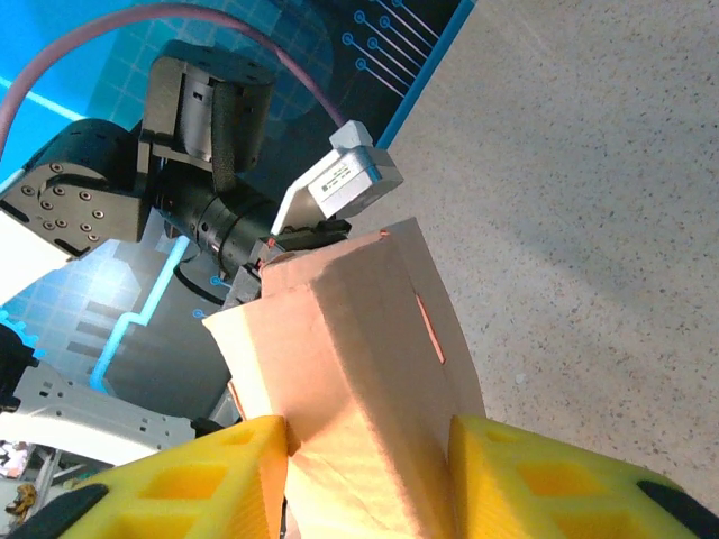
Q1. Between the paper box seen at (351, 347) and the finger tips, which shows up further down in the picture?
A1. the finger tips

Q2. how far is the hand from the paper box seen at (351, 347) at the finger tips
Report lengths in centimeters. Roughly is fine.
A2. 2

